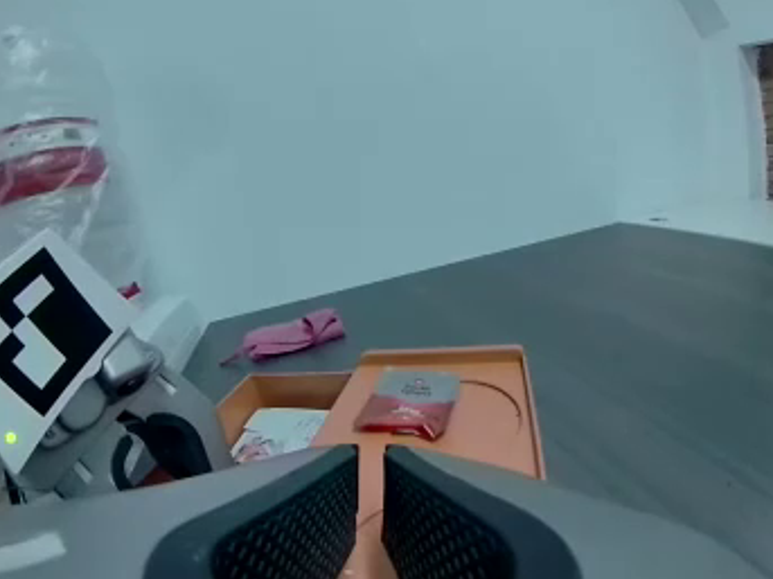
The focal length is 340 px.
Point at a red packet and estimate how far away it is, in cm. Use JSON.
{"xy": [406, 404], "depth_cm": 21.6}
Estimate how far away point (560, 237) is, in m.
0.86
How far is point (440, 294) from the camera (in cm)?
61.2
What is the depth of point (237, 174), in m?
0.63
